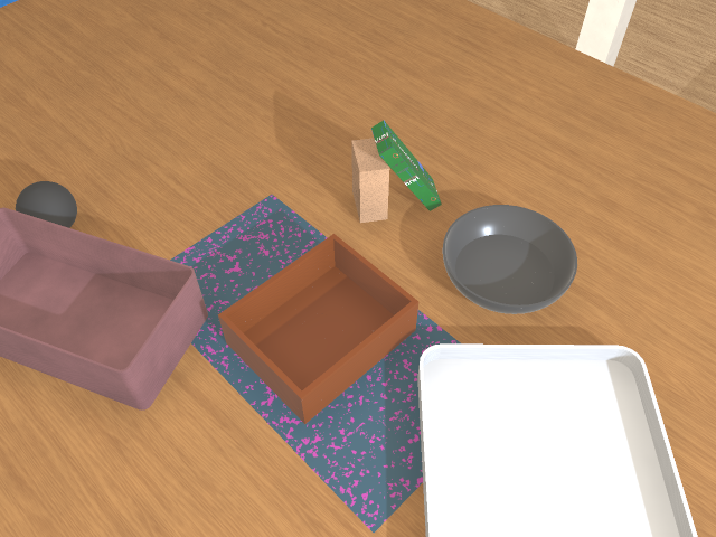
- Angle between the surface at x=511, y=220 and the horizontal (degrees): 64°
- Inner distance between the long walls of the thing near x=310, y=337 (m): 0.118 metres
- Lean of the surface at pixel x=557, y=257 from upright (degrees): 35°
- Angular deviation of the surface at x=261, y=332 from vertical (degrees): 90°
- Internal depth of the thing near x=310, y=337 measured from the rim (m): 0.048 metres
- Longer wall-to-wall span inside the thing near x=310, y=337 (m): 0.147 metres
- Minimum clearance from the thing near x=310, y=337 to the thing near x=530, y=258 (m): 0.058 metres
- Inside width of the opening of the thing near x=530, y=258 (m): 0.144 metres
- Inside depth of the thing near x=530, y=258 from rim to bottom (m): 0.033 metres
